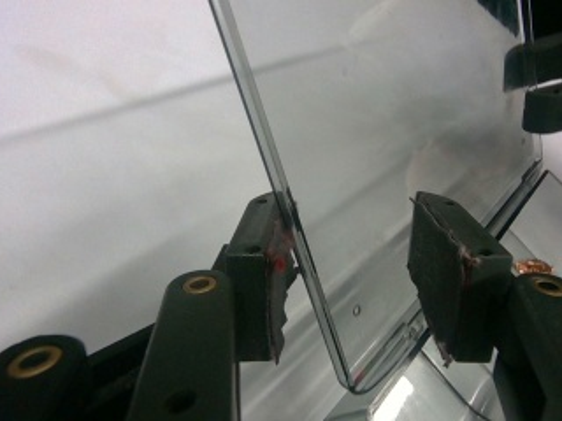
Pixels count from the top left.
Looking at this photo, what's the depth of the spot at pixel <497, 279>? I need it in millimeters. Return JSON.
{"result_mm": 69}

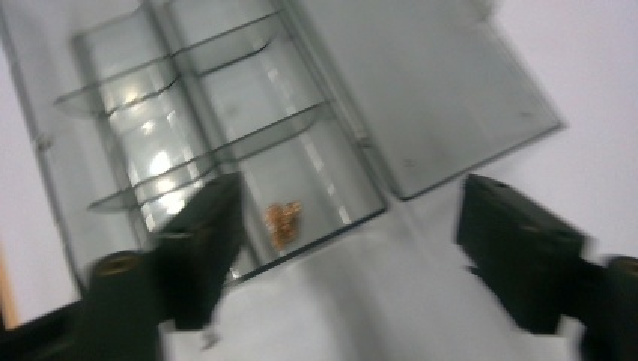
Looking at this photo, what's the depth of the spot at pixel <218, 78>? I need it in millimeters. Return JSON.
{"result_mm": 192}

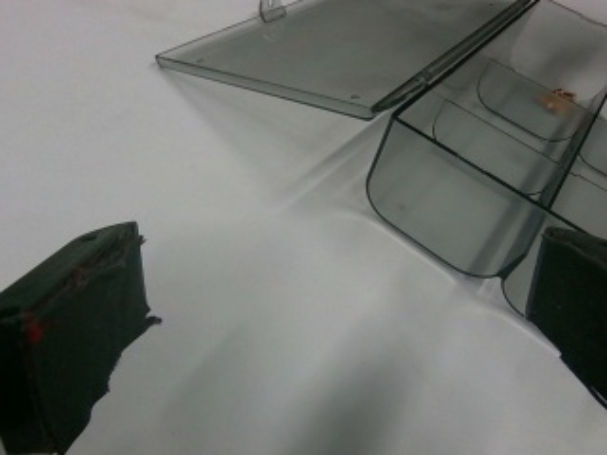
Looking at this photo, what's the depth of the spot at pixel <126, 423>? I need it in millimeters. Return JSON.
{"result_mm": 109}

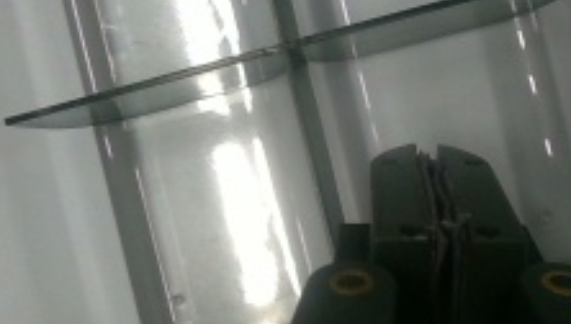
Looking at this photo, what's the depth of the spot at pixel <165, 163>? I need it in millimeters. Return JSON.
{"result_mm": 140}

